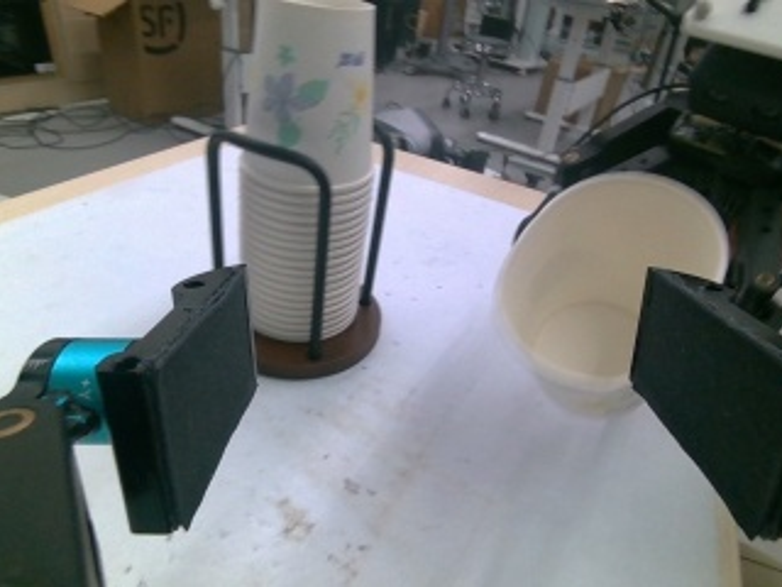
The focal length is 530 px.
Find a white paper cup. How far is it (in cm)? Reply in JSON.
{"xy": [626, 223], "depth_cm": 18.6}
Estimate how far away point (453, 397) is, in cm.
30.9
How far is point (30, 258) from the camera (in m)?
0.37
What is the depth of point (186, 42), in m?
2.42
